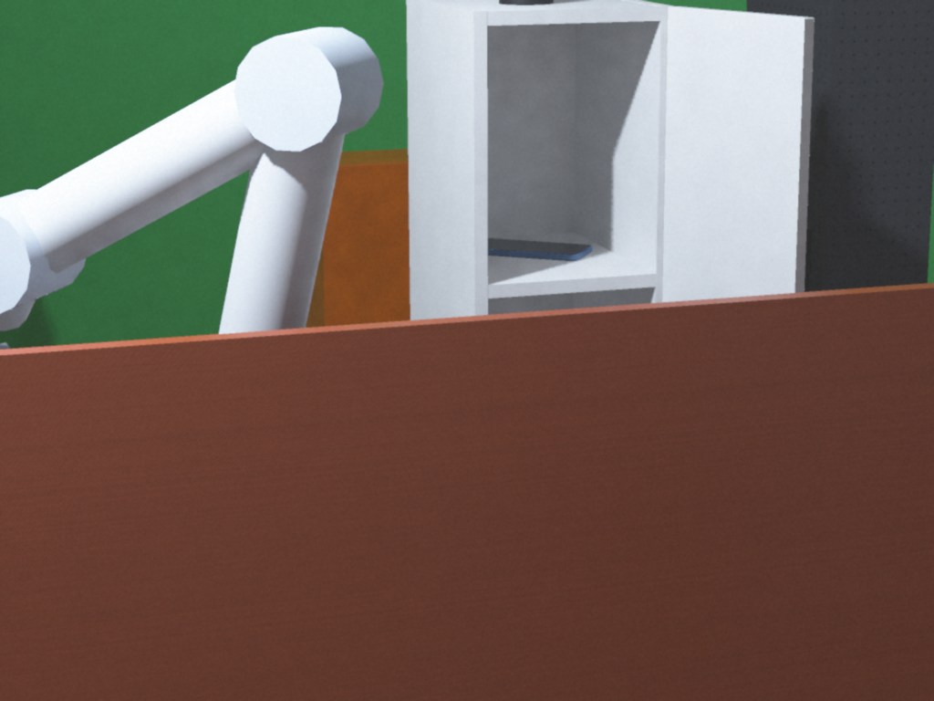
> How far from the camera would you say the spot at pixel column 283, row 287 is?
1.85 m
> Estimate how far from the lens the phone at column 537, row 249 is.
2.40 m
> Can you see whether the spot at pixel column 426, row 193 or the spot at pixel column 324, row 152 is farther from the camera?
The spot at pixel column 426, row 193
> What's the depth of the spot at pixel column 421, row 254 in this frame?
2.44 m
> What's the depth of the spot at pixel column 202, row 281 in this frame?
5.29 m
